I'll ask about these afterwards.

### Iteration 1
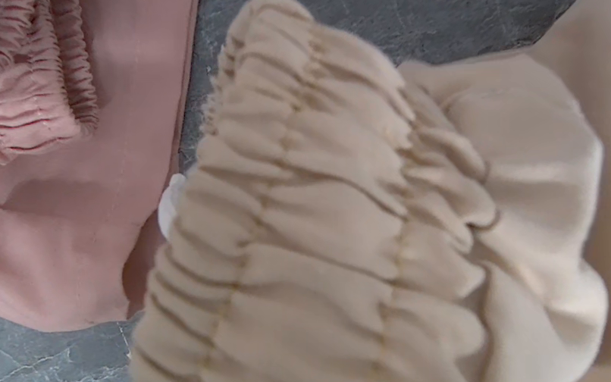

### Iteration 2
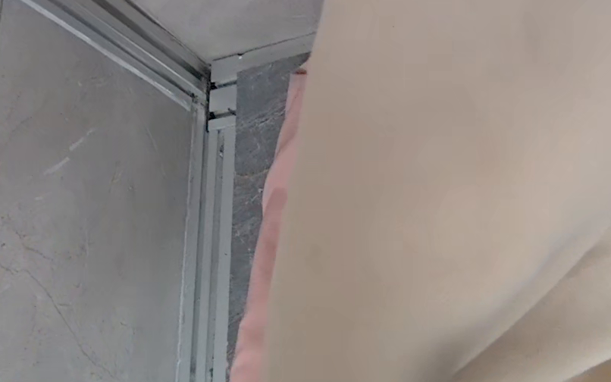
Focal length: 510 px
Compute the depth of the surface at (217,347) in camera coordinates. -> 0.451 metres.
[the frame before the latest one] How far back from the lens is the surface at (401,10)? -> 0.201 metres.
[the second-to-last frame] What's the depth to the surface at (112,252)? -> 0.172 metres.
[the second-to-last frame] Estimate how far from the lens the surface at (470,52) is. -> 0.206 metres.
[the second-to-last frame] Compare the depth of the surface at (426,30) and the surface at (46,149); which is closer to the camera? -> The surface at (46,149).
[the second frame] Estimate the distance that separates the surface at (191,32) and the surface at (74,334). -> 0.266 metres.
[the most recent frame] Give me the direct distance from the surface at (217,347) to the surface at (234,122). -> 0.194 metres.
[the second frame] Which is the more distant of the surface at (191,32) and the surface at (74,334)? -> The surface at (191,32).
